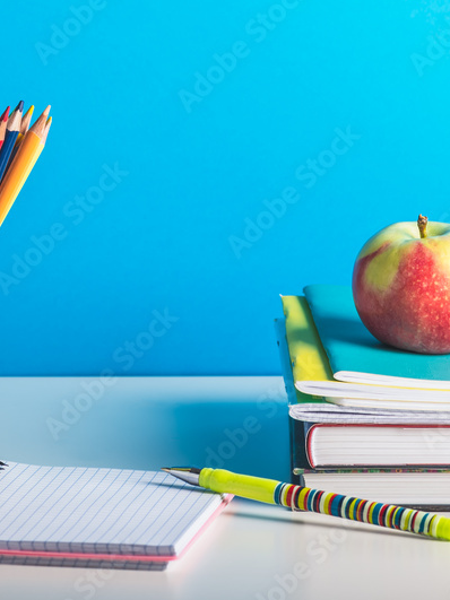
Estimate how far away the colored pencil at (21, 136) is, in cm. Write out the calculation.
Opposite edges: (30, 106), (14, 160)
Physical size parallel to the image plane ≈ 2.6 cm
Size in pixels = √((30 − 14)² + (160 − 106)²) = 56 px
Focal length ≈ 2590 px
Distance from the camera = focal length × physical size ÷ size in pixels = 2590 × 2.6 ÷ 56 = 120.2 cm
